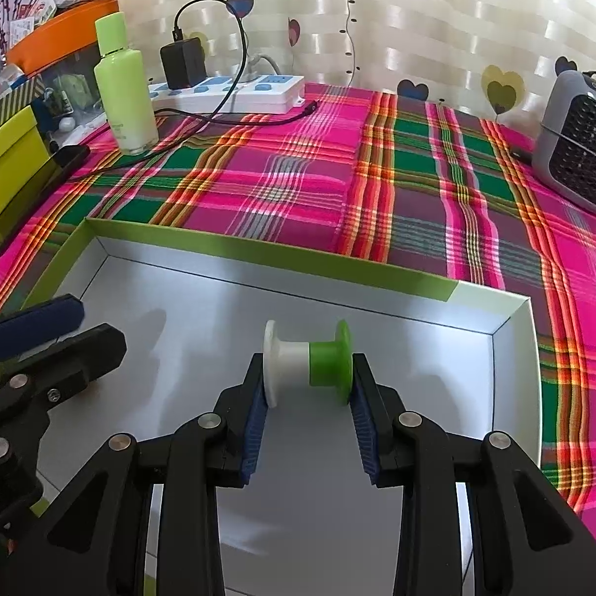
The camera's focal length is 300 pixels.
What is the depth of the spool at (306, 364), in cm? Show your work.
Physical size ~ 2.9 cm
Edge pixels: (263, 364), (352, 364)
Size in the image = 352 - 263 = 89 px
Depth = focal length * physical size / size in the image = 300 * 2.9 / 89 = 9.8 cm
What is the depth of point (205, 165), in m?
0.223
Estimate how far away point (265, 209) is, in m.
0.189
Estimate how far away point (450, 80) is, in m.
0.312
